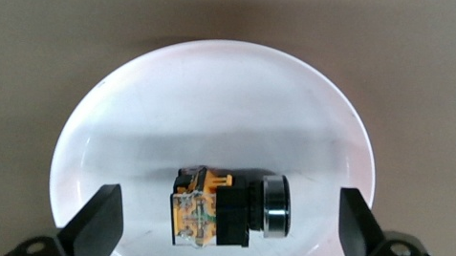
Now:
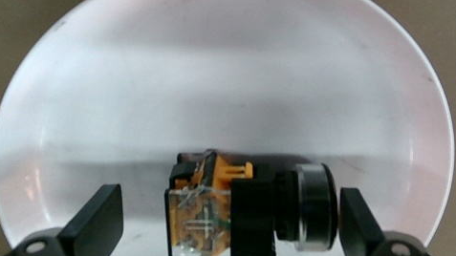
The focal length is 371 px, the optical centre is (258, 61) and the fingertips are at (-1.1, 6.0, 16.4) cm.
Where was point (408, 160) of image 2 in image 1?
[346, 172]
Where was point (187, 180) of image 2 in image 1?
[186, 187]
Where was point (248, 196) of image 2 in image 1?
[229, 198]
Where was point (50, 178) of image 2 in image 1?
[87, 187]
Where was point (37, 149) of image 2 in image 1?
[79, 167]
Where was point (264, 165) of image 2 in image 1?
[240, 177]
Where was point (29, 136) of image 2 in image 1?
[74, 158]
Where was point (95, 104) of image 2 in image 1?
[120, 135]
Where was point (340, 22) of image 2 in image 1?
[292, 77]
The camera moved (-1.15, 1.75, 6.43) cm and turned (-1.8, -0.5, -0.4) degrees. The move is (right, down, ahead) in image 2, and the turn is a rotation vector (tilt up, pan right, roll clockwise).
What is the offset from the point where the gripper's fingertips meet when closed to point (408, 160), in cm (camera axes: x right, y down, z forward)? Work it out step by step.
Same point in image 1: (346, 172)
Lens distortion: small
With the camera's turn undone = (346, 172) rotated by (1.8, 0.5, 0.4) degrees = (348, 160)
Shift in x = 348 - 408 = -60 px
Pixels from centre = 348 - 258 = 90 px
Depth = (focal length × move right - pixels from centre × move ahead) / shift = (371 × (-1.15) - 90 × 6.43) / (-60) = (-426.65 - 578.7) / (-60) = -1005.35 / (-60) = 16.8 cm
Right of the camera = (x - centre x) × depth / focal length = (408 - 258) × 16.8 / 371 = 6.8 cm
Down from the camera = (y - centre y) × depth / focal length = (160 - 61) × 16.8 / 371 = 4.5 cm
Offset = (right, down, depth) - fingertips = (6.8, 4.5, 16.8) - (-1.1, 6.0, 16.4) = (7.9, -1.5, 0.4) cm
Between the fingers? no
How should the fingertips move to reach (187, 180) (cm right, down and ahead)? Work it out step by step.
Same point in image 1: (186, 187)
Lens distortion: small
With the camera's turn undone = (186, 187) rotated by (1.8, 0.5, 0.4) degrees = (189, 173)
Shift in y = 173 - 180 = -7 px, too small to triangulate
Estimated depth ≈ 14.7 cm
Right of the camera = (x - centre x) × depth / focal length = (187 - 258) × 14.7 / 371 = -2.8 cm
Down from the camera = (y - centre y) × depth / focal length = (180 - 61) × 14.7 / 371 = 4.7 cm
Offset = (right, down, depth) - fingertips = (-2.8, 4.7, 14.7) - (-1.1, 6.0, 16.4) = (-1.7, -1.3, -1.7) cm
Between the fingers? maybe
